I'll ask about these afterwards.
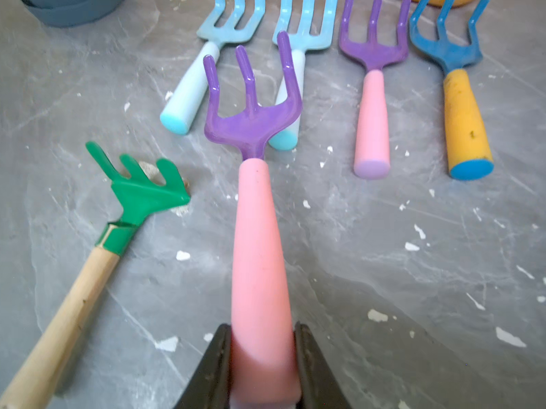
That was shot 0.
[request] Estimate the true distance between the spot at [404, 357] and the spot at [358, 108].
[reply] 19.1 cm
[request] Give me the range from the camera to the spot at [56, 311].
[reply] 15.0 cm
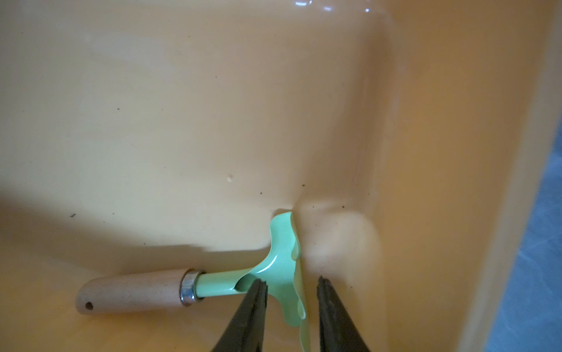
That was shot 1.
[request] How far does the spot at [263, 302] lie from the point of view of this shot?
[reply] 9.4 cm
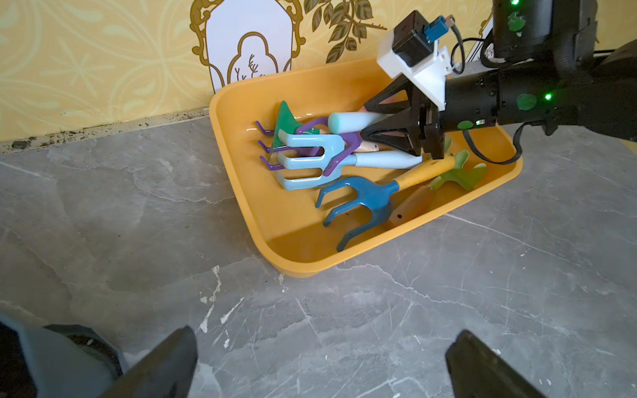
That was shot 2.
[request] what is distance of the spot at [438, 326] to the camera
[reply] 28.6 cm
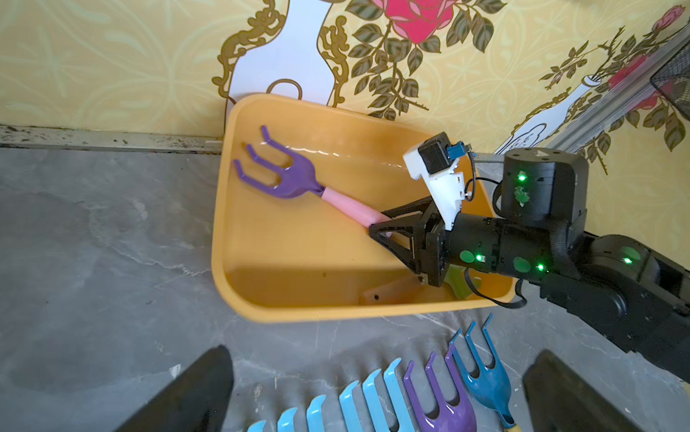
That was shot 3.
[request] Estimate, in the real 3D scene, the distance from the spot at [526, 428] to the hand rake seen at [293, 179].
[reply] 39.6 cm
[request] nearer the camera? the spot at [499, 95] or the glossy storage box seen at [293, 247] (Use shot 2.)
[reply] the spot at [499, 95]
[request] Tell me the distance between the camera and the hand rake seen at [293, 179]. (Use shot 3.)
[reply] 39.3 cm
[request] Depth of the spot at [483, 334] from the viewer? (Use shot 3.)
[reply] 40.7 cm
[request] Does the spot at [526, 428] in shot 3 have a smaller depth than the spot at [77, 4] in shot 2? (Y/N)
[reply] N
